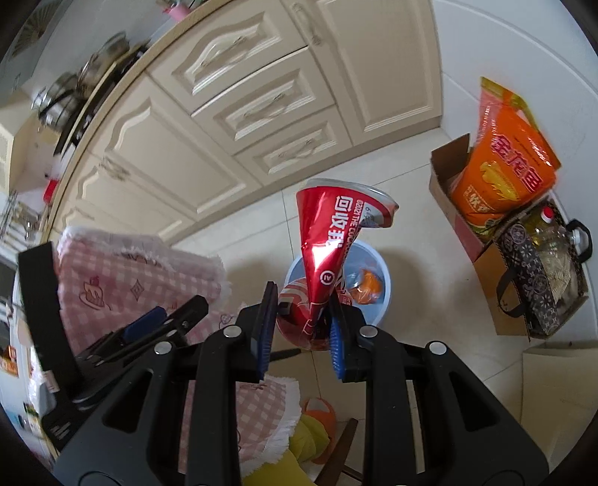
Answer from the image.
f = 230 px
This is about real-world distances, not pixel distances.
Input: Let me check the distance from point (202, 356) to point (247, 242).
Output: around 961mm
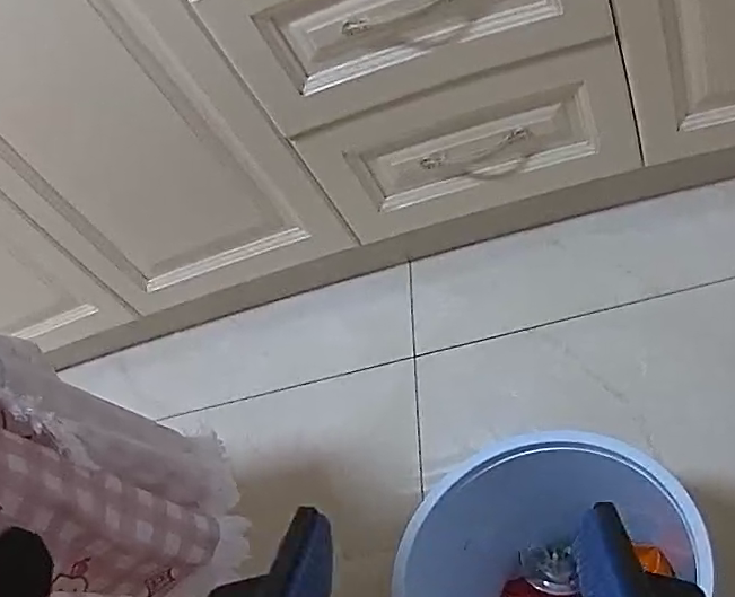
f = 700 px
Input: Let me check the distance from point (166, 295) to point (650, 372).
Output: around 733mm
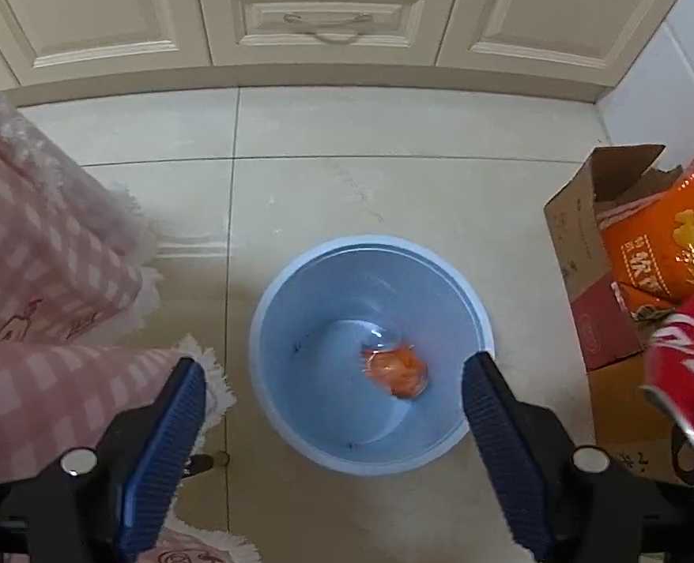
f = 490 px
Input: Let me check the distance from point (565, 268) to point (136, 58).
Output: around 841mm
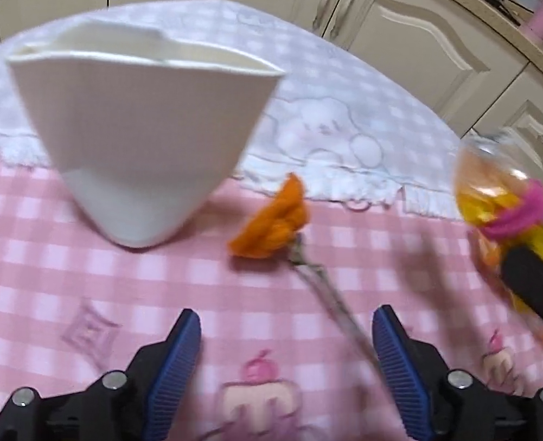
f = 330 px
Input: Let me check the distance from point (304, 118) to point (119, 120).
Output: around 141mm
